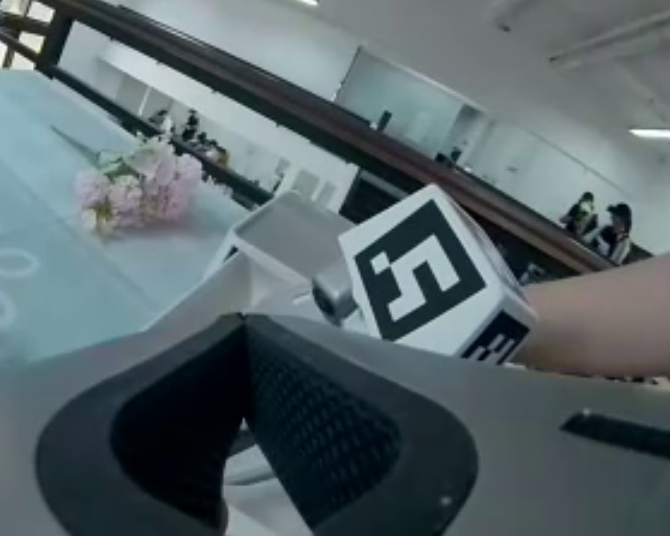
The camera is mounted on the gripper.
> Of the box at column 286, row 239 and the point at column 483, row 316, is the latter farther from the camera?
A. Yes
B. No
B
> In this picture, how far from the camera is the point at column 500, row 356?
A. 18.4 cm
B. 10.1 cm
A
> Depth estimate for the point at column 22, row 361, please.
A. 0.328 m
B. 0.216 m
B
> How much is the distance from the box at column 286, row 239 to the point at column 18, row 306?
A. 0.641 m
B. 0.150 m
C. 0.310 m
C
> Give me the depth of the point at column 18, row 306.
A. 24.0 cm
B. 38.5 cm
A
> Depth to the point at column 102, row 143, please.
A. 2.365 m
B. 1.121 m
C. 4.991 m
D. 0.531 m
D
